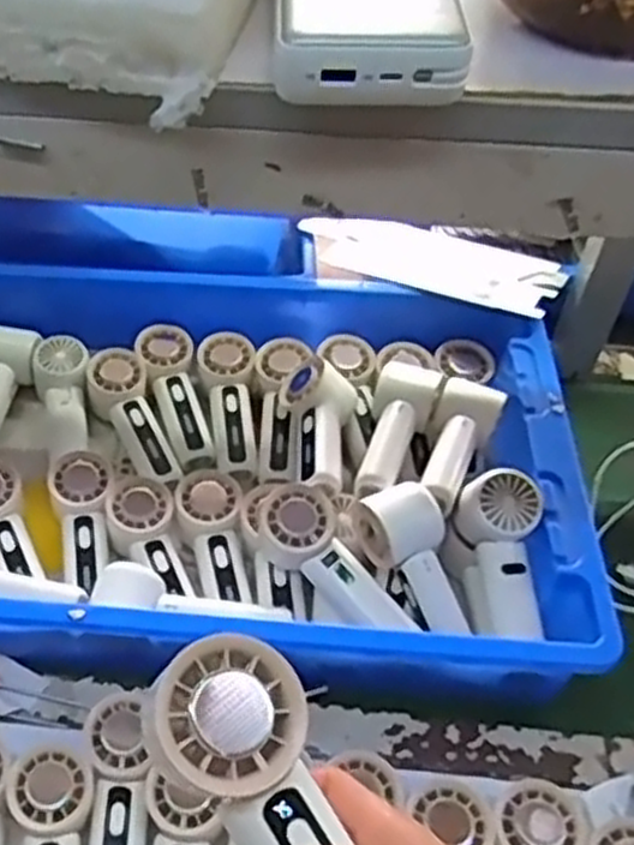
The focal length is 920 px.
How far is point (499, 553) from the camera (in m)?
0.697
